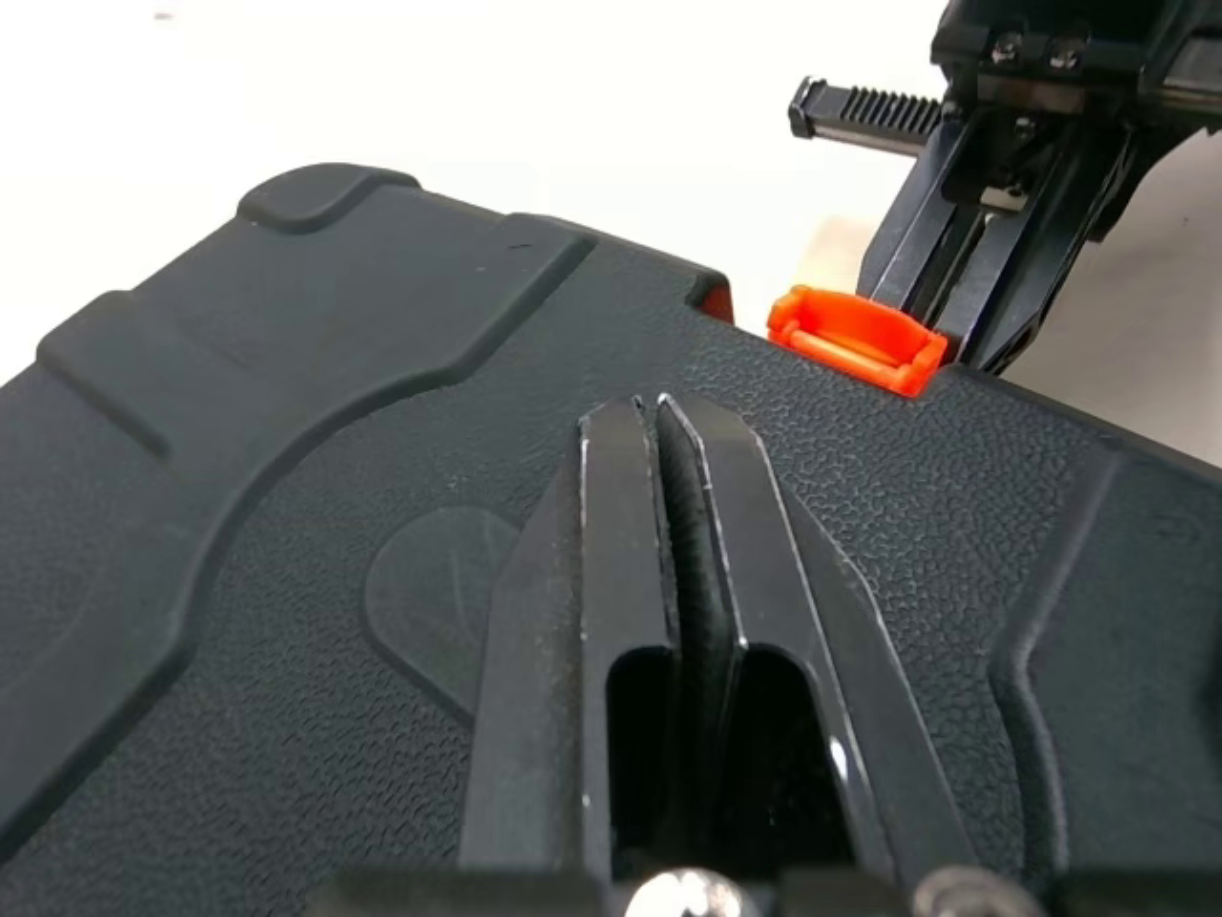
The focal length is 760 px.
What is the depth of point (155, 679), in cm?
10.4
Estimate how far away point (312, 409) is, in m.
0.134
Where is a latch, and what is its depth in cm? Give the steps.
Location: (858, 337)
Opposite edges: (775, 305), (938, 368)
Size in the image = sqrt((938 - 775)**2 + (368 - 305)**2) = 175 px
Physical size ~ 3.0 cm
Distance from the camera = focal length * physical size / size in the image = 760 * 3.0 / 175 = 13.0 cm
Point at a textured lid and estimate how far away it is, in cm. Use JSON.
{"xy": [384, 572], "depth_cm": 10.9}
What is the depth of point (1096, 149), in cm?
15.4
